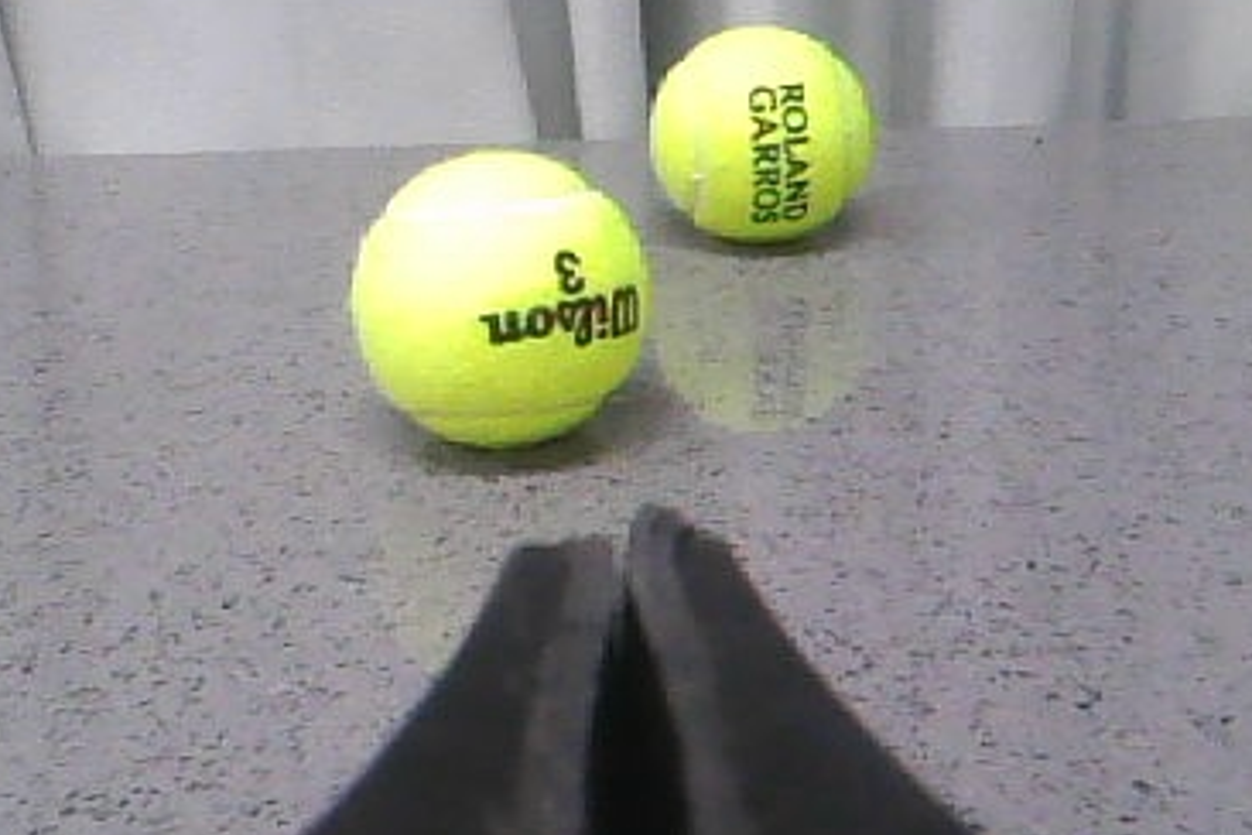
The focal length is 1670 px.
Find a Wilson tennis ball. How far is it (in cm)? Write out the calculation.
Pixel: (501, 282)
Edge pixels: (408, 412), (590, 185)
Size in the image = sqrt((590 - 408)**2 + (412 - 185)**2) = 291 px
True size ~ 6.5 cm
Distance from the camera = focal length * true size / size in the image = 1670 * 6.5 / 291 = 37.3 cm
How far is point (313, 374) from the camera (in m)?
0.44
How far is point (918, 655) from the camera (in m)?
0.30
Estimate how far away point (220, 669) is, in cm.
30.5
